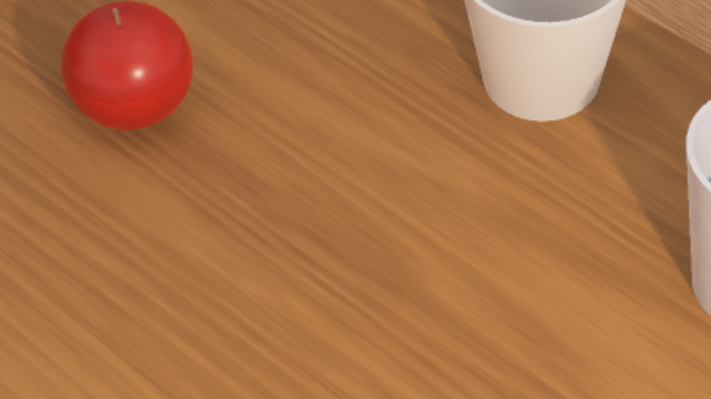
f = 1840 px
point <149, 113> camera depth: 97.6 centimetres
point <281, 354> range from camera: 91.1 centimetres
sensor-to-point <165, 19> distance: 98.1 centimetres
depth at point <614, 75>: 101.5 centimetres
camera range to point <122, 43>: 96.2 centimetres
